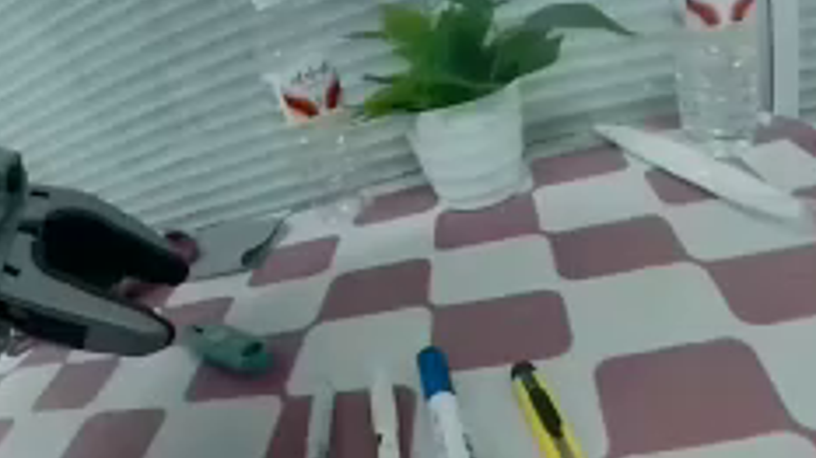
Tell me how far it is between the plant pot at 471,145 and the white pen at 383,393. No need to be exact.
I get 22 cm.
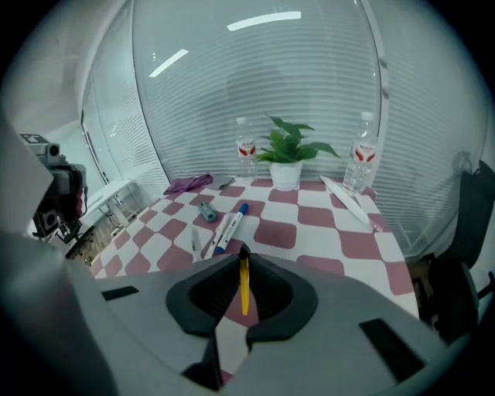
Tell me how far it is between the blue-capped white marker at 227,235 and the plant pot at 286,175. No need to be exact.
I get 22 cm.
